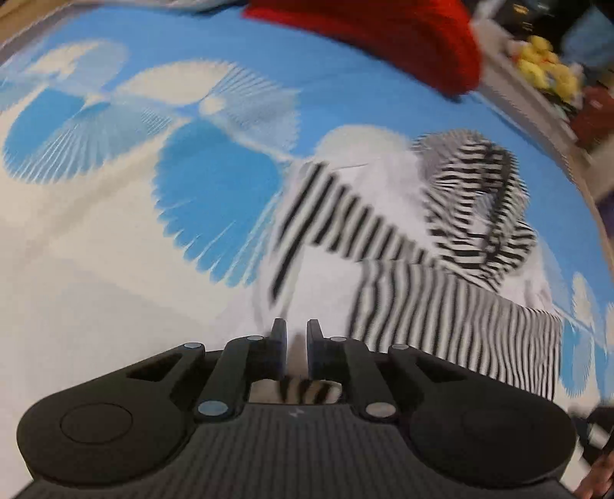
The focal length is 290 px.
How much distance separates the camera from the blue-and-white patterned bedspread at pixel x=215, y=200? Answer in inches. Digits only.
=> 10
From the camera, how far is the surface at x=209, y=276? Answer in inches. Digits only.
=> 9
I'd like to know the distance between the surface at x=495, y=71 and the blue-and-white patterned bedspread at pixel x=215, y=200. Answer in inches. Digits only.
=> 47
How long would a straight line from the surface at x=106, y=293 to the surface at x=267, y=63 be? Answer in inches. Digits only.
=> 16
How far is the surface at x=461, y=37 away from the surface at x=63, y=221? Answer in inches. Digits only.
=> 29
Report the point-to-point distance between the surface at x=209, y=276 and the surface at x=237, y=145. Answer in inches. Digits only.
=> 6
